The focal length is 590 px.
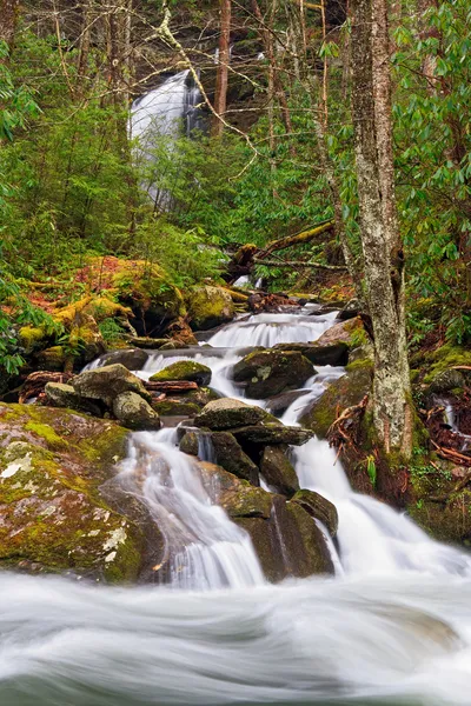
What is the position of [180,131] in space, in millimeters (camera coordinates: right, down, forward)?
(-1954, -7922, 20969)

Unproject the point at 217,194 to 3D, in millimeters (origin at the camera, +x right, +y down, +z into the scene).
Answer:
(-599, -5198, 19281)

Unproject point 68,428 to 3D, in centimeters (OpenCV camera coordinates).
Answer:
(-182, 83, 643)

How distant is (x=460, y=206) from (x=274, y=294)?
8.30 m

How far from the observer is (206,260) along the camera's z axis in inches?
546

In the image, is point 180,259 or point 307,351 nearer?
point 307,351

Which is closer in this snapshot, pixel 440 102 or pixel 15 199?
pixel 440 102

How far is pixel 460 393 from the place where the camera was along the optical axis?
704cm

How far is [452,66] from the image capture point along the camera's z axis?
21.2ft

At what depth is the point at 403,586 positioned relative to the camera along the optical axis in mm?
5469

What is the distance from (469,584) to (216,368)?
5.53 m

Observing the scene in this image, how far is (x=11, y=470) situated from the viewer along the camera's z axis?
202 inches

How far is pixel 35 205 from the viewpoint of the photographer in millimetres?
12375

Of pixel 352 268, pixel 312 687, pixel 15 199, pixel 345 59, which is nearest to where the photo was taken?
pixel 312 687

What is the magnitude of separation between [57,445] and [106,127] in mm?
9849

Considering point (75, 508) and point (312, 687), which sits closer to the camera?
point (312, 687)

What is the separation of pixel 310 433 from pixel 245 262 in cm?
842

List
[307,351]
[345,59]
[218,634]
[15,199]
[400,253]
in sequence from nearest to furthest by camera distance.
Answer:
[218,634] → [400,253] → [307,351] → [15,199] → [345,59]

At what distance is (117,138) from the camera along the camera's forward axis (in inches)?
581

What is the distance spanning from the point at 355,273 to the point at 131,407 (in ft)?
10.9

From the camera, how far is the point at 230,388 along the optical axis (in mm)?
9352

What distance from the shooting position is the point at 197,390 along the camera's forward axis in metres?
8.70

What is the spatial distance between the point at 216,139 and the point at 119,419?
1499 cm
